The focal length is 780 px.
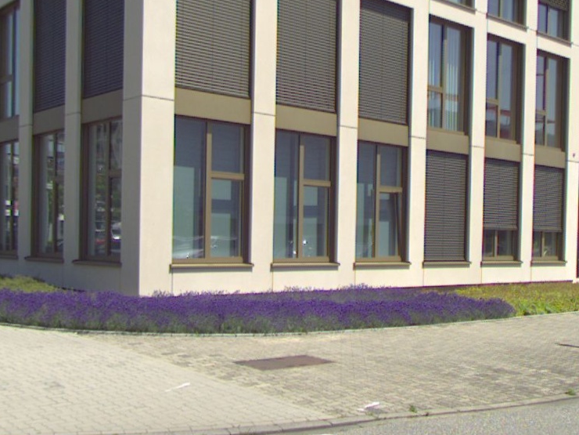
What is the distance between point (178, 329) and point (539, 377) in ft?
17.4

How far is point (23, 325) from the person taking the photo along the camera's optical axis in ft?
39.6

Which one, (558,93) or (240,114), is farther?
(558,93)

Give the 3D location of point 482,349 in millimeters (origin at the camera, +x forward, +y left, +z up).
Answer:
(12008, -2967, -1956)

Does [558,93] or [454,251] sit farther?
[558,93]

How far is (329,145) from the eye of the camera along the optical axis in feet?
63.4

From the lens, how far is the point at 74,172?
57.2 feet

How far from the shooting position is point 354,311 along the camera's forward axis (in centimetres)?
1368

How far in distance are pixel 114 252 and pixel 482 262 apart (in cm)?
1110

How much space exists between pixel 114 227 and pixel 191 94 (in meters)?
3.34

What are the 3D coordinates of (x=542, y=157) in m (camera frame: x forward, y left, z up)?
(25.16, -8.05, 1.83)

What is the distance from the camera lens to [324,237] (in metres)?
19.4

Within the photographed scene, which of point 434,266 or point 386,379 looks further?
point 434,266

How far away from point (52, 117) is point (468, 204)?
38.4 feet

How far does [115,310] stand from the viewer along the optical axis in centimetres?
1190

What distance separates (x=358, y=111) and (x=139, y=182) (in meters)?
6.48

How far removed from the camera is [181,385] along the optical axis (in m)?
8.40

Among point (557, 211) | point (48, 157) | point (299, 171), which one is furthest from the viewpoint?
point (557, 211)

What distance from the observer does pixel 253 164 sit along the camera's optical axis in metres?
17.2

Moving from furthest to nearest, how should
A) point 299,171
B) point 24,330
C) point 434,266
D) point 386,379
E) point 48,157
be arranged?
point 434,266 > point 48,157 > point 299,171 > point 24,330 > point 386,379

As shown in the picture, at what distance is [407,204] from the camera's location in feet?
68.4

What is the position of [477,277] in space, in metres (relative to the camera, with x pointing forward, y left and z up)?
(22.67, -5.43, -1.69)

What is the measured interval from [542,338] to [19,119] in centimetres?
1377
